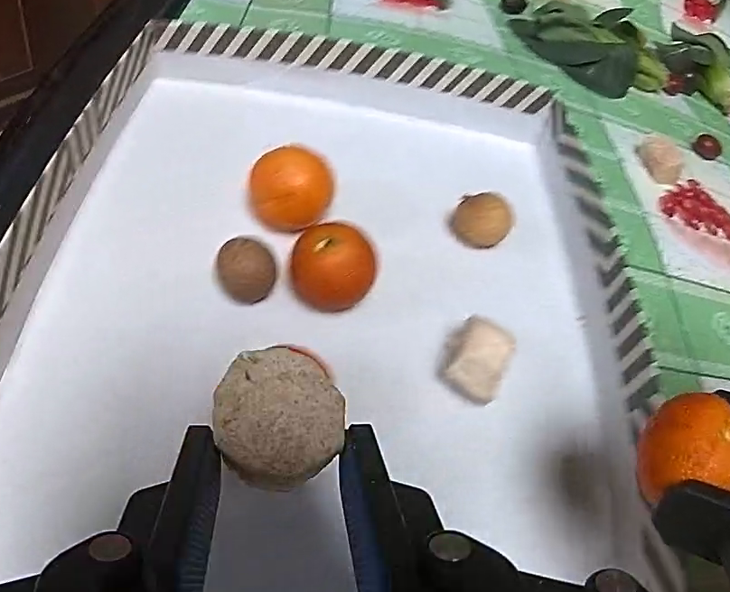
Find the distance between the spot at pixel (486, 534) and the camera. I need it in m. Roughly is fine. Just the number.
0.17
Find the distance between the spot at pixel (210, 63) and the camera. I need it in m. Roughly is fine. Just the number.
0.27
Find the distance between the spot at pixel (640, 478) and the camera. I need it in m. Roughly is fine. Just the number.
0.12
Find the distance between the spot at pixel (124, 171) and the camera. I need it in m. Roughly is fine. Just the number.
0.23
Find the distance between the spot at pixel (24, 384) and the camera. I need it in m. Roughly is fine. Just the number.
0.16
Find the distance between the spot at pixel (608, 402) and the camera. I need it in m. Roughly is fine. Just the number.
0.20
